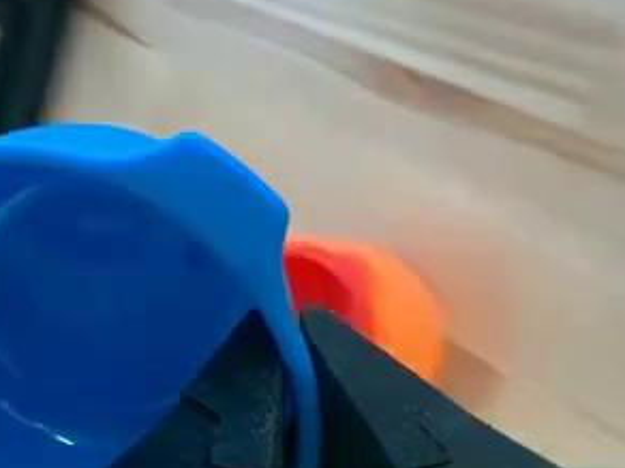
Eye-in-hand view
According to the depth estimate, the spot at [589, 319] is 26.2 cm from the camera.
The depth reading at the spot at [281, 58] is 34.6 cm.
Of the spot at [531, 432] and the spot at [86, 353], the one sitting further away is the spot at [531, 432].
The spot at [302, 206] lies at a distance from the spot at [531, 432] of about 14.0 cm.
